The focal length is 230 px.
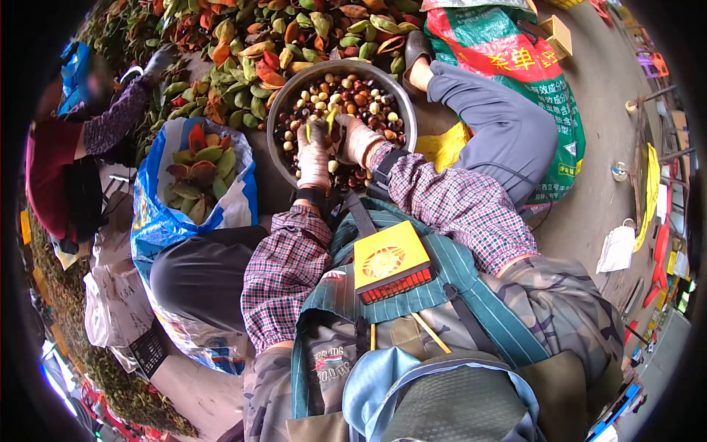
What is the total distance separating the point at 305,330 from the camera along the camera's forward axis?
0.788ft

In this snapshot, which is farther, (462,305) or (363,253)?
(363,253)

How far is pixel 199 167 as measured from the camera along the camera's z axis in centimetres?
44.4

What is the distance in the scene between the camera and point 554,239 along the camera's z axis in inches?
23.44

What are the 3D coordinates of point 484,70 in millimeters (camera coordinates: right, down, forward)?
(329, -408, 426)

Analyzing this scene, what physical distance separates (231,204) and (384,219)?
275 millimetres

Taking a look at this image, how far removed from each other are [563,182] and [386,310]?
0.600 metres

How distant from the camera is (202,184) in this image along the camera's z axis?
1.538 ft

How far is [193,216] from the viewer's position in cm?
45.5

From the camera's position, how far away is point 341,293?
0.811 feet

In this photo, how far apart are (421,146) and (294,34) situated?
1.553 ft

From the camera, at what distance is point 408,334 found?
189 mm

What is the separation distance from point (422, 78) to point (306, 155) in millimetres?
362

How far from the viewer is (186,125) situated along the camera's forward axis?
1.468ft

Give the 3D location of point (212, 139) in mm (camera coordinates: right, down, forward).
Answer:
(-409, -237, 497)

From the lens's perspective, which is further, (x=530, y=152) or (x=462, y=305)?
(x=530, y=152)

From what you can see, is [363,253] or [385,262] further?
[363,253]

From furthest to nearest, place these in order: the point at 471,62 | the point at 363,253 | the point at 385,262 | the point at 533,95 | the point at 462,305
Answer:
the point at 471,62 > the point at 533,95 > the point at 363,253 > the point at 385,262 > the point at 462,305

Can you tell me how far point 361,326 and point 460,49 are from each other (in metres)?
0.630

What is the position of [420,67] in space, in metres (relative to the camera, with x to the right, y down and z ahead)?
(0.153, -0.401, 0.459)

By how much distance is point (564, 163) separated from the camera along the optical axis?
39.5 centimetres

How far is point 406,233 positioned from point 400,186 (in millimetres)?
88

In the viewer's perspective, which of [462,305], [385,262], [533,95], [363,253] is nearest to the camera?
[462,305]
